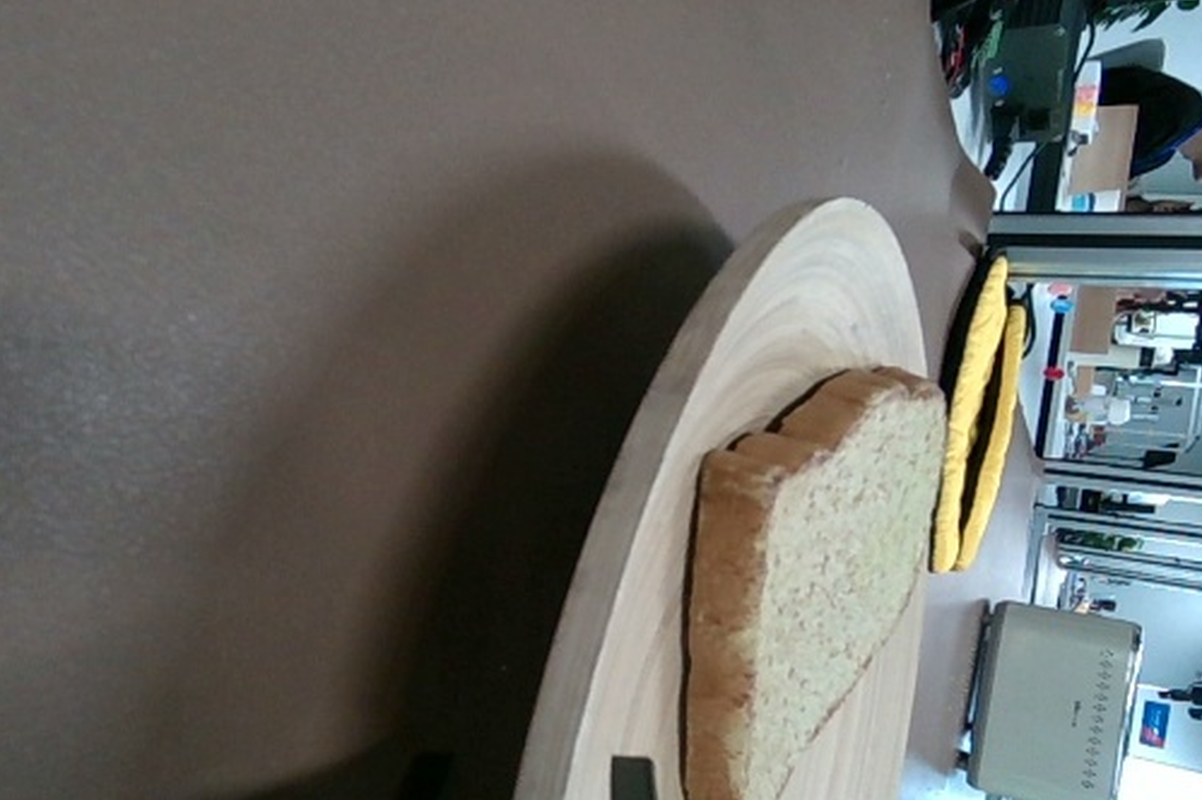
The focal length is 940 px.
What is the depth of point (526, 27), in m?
0.175
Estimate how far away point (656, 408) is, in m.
0.150
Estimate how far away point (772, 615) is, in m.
0.235
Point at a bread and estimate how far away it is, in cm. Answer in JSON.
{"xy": [815, 507], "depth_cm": 24.3}
